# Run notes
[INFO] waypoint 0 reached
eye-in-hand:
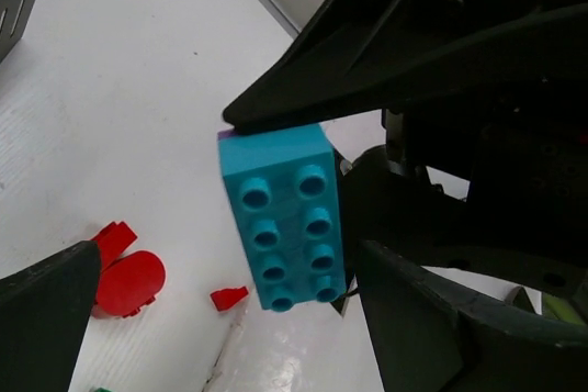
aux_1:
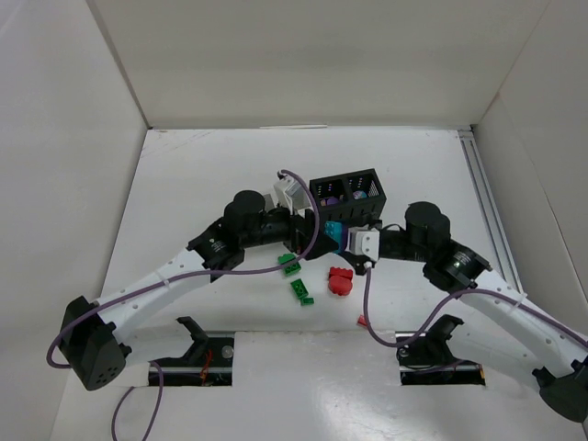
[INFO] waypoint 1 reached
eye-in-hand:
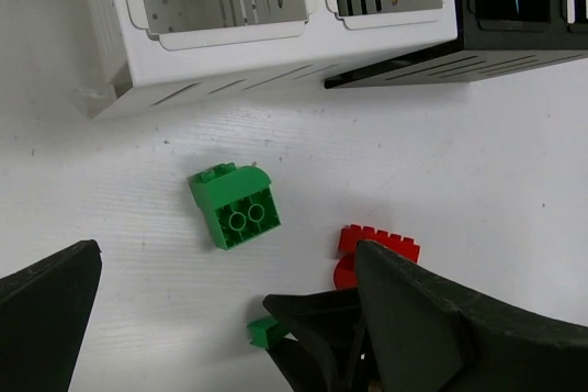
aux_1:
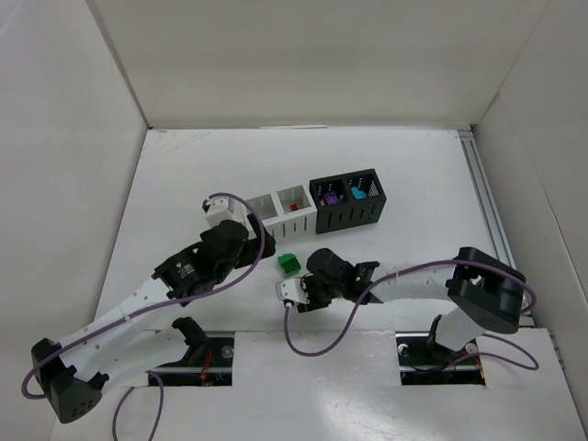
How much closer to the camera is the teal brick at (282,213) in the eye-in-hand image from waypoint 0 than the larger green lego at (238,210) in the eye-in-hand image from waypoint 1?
18.7 cm
